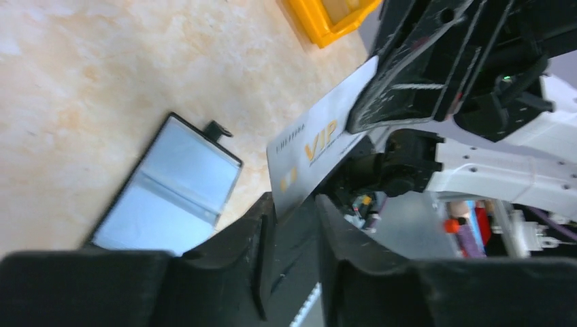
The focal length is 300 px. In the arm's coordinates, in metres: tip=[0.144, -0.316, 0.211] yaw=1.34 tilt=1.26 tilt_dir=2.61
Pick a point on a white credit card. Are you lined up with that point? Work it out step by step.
White credit card: pixel (313, 143)
Where the gripper would land if lowered vertically: (159, 222)
Offset right in the picture ≈ -0.009 m (measured parallel to the ground, though from here the point appears right of the landing spot)
Offset up in the picture ≈ 0.022 m
Picture right, in the arm's axes = (cos(yaw), sin(yaw)) = (cos(1.34), sin(1.34)) = (0.229, 0.973)
Picture up, in the arm's axes = (-sin(yaw), cos(yaw)) = (-0.973, 0.229)
Move = offset right * picture right + offset up * picture up = -0.009 * (0.229, 0.973) + 0.022 * (-0.973, 0.229) = (-0.023, -0.004) m
New position = tip + move = (0.144, -0.316) + (-0.023, -0.004) = (0.121, -0.320) m
Distance to move = sqrt((-0.023)^2 + (-0.004)^2) = 0.023 m
Lined up (within 0.02 m)? 0.023 >= 0.02, so no
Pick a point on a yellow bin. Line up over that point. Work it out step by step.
Yellow bin: pixel (325, 30)
Where the gripper would land if lowered vertically: (159, 222)
Offset right in the picture ≈ 0.202 m
Offset up in the picture ≈ 0.307 m
Picture right, in the arm's axes = (cos(yaw), sin(yaw)) = (cos(1.34), sin(1.34)) = (0.229, 0.973)
Picture up, in the arm's axes = (-sin(yaw), cos(yaw)) = (-0.973, 0.229)
Move = offset right * picture right + offset up * picture up = 0.202 * (0.229, 0.973) + 0.307 * (-0.973, 0.229) = (-0.252, 0.267) m
New position = tip + move = (0.144, -0.316) + (-0.252, 0.267) = (-0.108, -0.049) m
Distance to move = sqrt((-0.252)^2 + 0.267^2) = 0.367 m
Lined up before the move (within 0.02 m)? 0.367 >= 0.02, so no
